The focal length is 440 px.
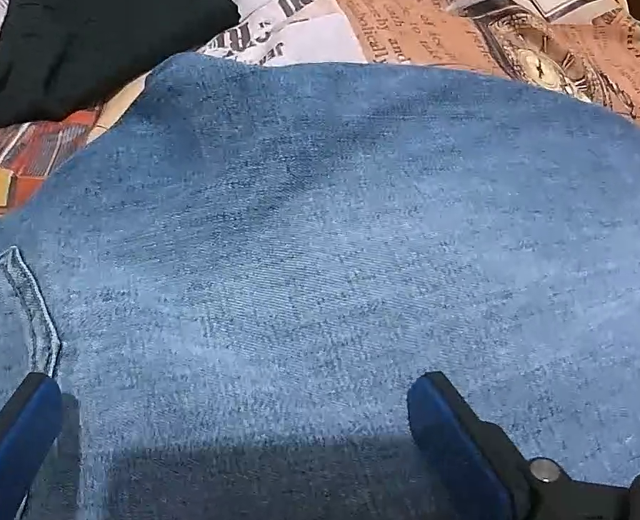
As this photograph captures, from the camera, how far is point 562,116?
0.181 metres

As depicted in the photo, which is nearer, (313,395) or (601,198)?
(313,395)

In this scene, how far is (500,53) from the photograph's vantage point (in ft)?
0.793

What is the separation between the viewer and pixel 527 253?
0.140 m

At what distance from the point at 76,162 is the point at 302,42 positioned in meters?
0.131

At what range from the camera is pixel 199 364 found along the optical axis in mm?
118

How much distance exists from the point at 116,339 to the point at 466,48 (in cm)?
24.3

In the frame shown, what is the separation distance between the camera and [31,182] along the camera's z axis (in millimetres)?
249

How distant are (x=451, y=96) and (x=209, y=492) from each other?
0.170m

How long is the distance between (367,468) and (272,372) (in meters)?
0.037

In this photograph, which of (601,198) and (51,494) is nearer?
(51,494)

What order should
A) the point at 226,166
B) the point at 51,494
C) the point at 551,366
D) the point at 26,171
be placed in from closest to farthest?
the point at 51,494 → the point at 551,366 → the point at 226,166 → the point at 26,171

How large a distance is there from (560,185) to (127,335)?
0.171 meters

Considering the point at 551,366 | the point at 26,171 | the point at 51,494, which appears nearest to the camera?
the point at 51,494

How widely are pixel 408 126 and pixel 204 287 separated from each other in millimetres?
97

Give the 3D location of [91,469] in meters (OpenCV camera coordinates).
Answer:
(-0.061, 0.060, 0.100)

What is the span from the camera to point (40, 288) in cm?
12.8

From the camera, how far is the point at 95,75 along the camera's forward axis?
28.1 cm

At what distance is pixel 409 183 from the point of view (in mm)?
150

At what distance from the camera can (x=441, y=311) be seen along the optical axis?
12.6 cm

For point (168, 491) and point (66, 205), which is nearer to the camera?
point (168, 491)

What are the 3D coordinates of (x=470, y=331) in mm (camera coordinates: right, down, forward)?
(45, 21, 123)

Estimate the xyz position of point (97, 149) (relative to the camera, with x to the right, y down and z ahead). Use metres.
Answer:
(-0.093, -0.048, 0.165)
